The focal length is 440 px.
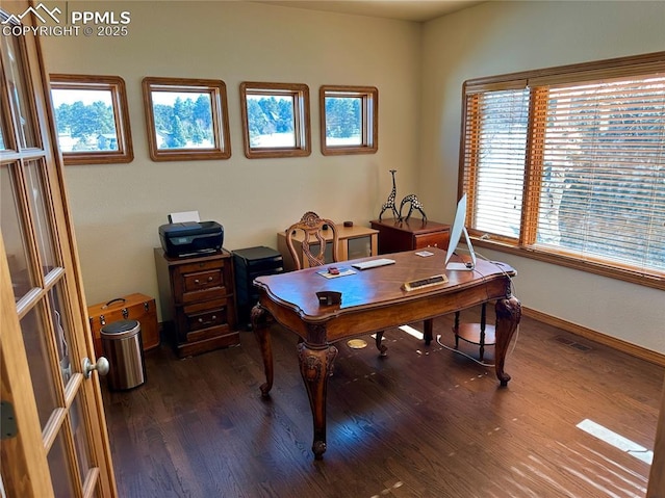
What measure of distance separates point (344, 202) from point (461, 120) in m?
1.39

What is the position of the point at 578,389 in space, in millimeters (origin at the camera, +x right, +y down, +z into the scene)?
(1548, 886, 2783)

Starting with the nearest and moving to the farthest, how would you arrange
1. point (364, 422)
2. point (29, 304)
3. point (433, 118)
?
1. point (29, 304)
2. point (364, 422)
3. point (433, 118)

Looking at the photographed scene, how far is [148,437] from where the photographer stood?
2.45 m

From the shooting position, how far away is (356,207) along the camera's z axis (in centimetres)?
462

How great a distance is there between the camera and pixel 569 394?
8.96ft

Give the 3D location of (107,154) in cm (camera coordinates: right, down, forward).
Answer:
(-172, -73, 339)

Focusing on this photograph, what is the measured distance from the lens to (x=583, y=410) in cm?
257

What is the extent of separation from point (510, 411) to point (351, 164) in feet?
9.06

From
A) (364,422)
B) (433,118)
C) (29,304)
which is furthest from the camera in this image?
(433,118)

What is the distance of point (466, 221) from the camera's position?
4.51m

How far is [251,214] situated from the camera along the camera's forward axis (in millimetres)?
4040

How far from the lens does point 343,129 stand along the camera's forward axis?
4484 millimetres

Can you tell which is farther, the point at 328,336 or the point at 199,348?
the point at 199,348

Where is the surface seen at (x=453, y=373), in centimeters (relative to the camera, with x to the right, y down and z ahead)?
(82, 85, 301)

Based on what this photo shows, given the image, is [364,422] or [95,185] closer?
[364,422]

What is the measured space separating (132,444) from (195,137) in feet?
7.99

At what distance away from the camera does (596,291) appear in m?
3.40

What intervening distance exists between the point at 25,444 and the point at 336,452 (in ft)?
5.73

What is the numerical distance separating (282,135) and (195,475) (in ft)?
9.70

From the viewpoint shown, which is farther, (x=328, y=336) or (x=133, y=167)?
(x=133, y=167)

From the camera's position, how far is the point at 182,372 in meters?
3.14

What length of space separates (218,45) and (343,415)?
302 centimetres
